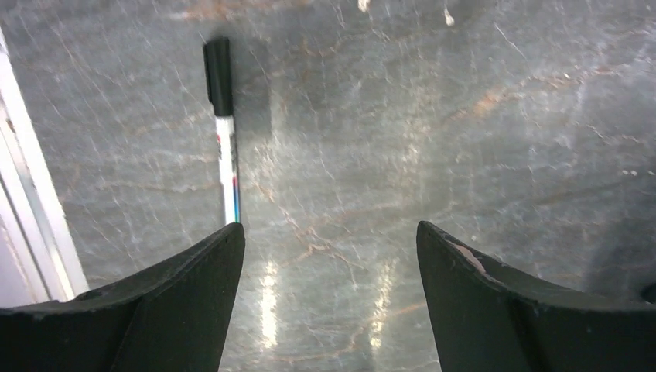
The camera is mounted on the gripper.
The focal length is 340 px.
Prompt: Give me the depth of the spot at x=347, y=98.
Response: 19.7 cm.

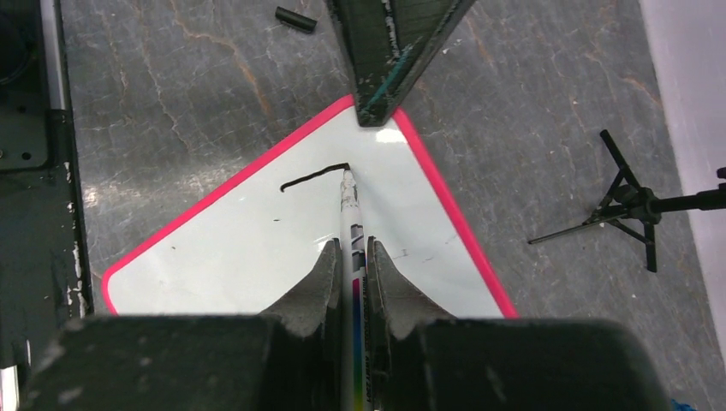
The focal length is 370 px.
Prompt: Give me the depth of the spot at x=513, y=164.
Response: 43.4 cm.

